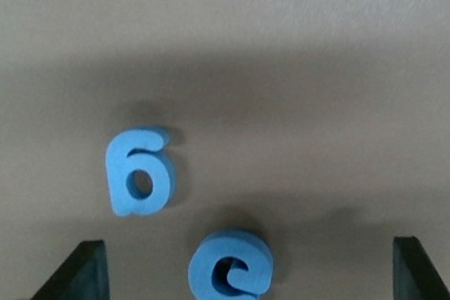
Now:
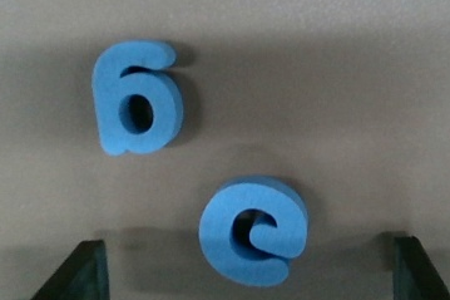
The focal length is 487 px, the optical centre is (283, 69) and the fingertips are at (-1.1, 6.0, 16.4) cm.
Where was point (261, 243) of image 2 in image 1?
[236, 283]
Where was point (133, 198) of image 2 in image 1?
[137, 248]
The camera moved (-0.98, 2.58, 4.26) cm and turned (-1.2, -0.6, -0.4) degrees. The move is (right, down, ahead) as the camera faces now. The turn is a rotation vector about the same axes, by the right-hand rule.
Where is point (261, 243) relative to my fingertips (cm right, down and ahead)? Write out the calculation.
In image 1: (236, 283)
Lens distortion: small
Without the rotation = (236, 283) rotated by (1.2, 0.6, 0.4) degrees = (240, 270)
Parallax in y = 270 - 243 = 27 px
Pixels from centre = 270 - 69 = 201 px
Depth = (focal length * move down - pixels from centre * move ahead) / parallax = (487 * 2.58 - 201 * 4.26) / 27 = (1256.46 - 856.26) / 27 = 400.2 / 27 = 14.8 cm
Right of the camera = (x - centre x) * depth / focal length = (261 - 283) * 14.8 / 487 = -0.7 cm
Down from the camera = (y - centre y) * depth / focal length = (243 - 69) * 14.8 / 487 = 5.3 cm
From the fingertips = (right, down, depth) - fingertips = (-0.7, 5.3, 14.8) - (-1.1, 6.0, 16.4) = (0.4, -0.7, -1.6) cm
Between the fingers? yes
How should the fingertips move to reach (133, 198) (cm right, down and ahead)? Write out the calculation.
In image 1: (137, 248)
Lens distortion: small
Without the rotation = (137, 248) rotated by (1.2, 0.6, 0.4) degrees = (142, 235)
Parallax in y = 235 - 198 = 37 px
Pixels from centre = 235 - 69 = 166 px
Depth = (focal length * move down - pixels from centre * move ahead) / parallax = (487 * 2.58 - 166 * 4.26) / 37 = (1256.46 - 707.16) / 37 = 549.3 / 37 = 14.8 cm
Right of the camera = (x - centre x) * depth / focal length = (133 - 283) * 14.8 / 487 = -4.6 cm
Down from the camera = (y - centre y) * depth / focal length = (198 - 69) * 14.8 / 487 = 3.9 cm
From the fingertips = (right, down, depth) - fingertips = (-4.6, 3.9, 14.8) - (-1.1, 6.0, 16.4) = (-3.5, -2.1, -1.6) cm
Between the fingers? no
